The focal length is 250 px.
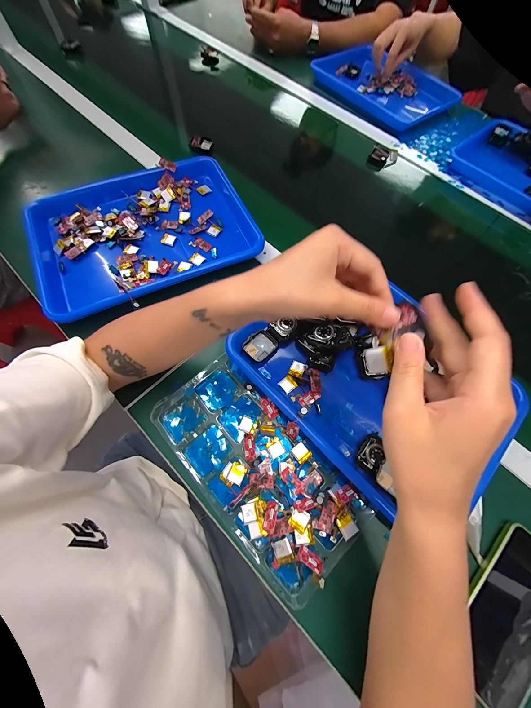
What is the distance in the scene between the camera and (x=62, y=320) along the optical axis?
0.347 m

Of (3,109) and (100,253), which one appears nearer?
(100,253)

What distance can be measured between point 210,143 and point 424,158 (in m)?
0.458

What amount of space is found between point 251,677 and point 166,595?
0.591 metres

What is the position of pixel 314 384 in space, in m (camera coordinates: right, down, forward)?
(0.062, 0.039, 0.317)

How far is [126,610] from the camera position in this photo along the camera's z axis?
18.6 centimetres

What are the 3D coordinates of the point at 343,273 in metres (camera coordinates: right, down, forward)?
(0.066, -0.068, 0.213)

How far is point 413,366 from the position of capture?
0.166 m

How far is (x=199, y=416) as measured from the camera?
324 millimetres

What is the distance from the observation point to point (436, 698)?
16.5 cm

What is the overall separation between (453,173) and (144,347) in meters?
0.690

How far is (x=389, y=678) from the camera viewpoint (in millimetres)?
182

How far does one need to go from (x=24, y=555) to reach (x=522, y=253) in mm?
837

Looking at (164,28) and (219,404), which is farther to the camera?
(164,28)

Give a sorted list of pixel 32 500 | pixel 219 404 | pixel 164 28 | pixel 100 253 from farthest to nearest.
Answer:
pixel 164 28
pixel 100 253
pixel 219 404
pixel 32 500

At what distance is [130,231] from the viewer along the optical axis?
1.345 feet

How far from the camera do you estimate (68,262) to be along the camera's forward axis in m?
0.405

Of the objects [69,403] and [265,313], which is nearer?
[265,313]

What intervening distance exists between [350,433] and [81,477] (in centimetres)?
28.8

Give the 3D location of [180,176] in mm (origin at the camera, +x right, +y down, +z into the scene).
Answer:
(-152, -318, 452)

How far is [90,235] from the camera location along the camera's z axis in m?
0.408

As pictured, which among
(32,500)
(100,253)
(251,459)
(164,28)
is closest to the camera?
(32,500)

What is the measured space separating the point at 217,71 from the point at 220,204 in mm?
589
